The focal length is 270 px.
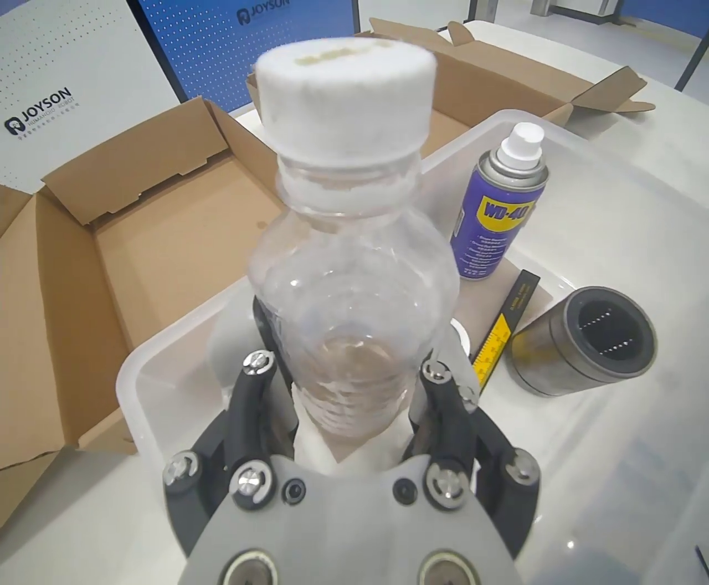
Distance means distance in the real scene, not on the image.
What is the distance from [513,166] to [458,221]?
2.19 inches

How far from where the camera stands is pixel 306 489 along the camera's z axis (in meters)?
0.06

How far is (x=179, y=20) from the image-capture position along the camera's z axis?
1.36 meters

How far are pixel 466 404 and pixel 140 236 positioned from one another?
0.36 meters

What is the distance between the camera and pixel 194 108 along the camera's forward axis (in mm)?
306

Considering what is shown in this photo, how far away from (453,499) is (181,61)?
92.32 inches

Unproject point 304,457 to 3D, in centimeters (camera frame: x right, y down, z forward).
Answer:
(-3.0, 10.4, 17.7)

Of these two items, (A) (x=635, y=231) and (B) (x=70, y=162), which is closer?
(A) (x=635, y=231)

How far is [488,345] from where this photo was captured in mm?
194

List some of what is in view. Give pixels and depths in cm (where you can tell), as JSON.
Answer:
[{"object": "yellow scale", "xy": [508, 326], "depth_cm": 20.1}, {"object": "linear bearing", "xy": [587, 340]}, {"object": "white cap", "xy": [344, 95]}, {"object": "spray can", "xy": [496, 220], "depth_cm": 17.1}]

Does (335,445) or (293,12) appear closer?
(335,445)

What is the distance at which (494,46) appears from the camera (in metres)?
0.46

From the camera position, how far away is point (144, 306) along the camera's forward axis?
248 mm

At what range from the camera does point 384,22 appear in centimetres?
39.1

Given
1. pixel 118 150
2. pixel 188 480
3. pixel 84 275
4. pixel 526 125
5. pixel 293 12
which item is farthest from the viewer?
pixel 293 12

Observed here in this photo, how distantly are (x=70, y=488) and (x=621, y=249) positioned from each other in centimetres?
45.0

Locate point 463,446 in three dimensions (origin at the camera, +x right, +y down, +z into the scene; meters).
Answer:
(0.030, 0.038, 0.069)

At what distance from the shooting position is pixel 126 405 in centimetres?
10.8
